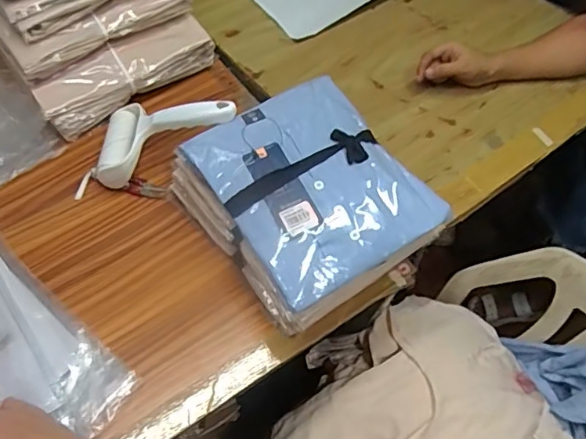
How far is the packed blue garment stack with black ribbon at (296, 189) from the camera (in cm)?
63.3
